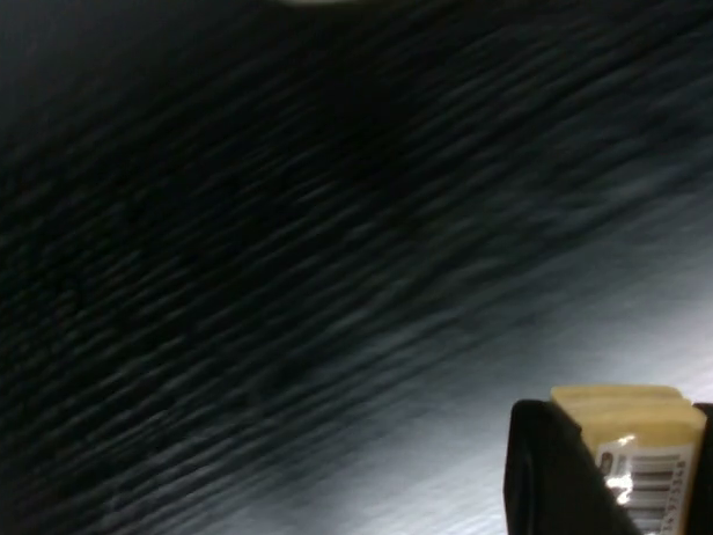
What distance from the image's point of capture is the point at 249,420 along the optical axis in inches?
7.59

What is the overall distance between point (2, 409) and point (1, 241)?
45 millimetres

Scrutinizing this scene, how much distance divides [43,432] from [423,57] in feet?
0.46

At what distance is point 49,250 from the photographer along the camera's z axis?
0.581 ft

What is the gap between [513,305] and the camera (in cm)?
19.4

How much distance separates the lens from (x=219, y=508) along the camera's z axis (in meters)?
0.20

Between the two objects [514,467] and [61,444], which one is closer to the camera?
[514,467]

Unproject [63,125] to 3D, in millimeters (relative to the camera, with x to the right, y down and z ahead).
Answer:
(-72, -35, 172)

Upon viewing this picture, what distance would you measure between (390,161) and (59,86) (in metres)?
0.08

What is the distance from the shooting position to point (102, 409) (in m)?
0.19

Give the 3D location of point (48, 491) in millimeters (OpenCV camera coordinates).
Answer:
(-84, 61, 189)

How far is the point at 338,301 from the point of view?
0.19 meters

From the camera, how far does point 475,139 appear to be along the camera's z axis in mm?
184

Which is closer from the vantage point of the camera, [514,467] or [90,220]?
[514,467]

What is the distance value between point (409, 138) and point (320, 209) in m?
0.03

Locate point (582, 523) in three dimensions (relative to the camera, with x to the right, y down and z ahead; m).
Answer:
(0.025, 0.028, 0.077)

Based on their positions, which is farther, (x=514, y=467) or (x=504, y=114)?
(x=504, y=114)

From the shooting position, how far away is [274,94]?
17.6 cm

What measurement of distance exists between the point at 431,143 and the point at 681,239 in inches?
2.95

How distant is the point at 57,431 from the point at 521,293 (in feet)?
0.43

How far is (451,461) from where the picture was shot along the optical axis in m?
0.20
